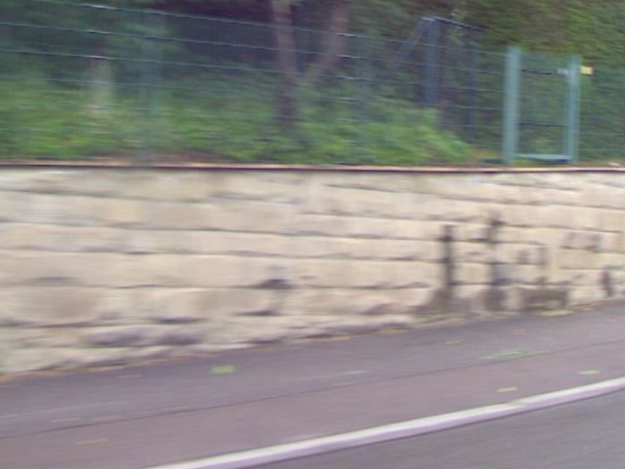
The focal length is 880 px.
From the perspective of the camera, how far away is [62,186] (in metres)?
7.07

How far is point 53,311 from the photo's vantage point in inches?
275

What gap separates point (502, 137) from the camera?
32.9ft

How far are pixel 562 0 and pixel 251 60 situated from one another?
4221mm

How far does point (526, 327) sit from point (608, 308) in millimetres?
1639

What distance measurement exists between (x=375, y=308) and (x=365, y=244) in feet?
2.05

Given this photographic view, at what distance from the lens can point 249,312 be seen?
798cm

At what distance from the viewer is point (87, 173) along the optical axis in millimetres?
7226

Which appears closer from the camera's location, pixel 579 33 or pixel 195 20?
pixel 195 20

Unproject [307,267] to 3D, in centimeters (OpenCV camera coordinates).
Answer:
(-5, 29, 835)

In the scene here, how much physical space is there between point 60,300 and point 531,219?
5.80m

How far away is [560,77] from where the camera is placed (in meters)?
11.6

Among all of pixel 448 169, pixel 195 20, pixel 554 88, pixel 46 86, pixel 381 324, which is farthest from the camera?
pixel 554 88

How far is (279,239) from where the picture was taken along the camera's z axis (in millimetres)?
8200

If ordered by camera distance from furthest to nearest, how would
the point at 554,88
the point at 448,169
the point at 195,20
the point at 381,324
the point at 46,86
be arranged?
the point at 554,88 → the point at 195,20 → the point at 448,169 → the point at 381,324 → the point at 46,86

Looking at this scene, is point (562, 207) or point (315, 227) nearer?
point (315, 227)

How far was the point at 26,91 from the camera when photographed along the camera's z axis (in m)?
7.92

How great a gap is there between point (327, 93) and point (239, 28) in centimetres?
142

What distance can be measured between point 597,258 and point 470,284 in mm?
2587

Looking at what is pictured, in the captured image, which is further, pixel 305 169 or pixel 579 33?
pixel 579 33

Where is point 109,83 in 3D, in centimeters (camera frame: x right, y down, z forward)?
(-208, -149, 886)

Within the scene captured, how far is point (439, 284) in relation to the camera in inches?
372

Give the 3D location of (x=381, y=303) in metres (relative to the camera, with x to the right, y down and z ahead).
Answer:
(0.69, 0.66, 8.93)
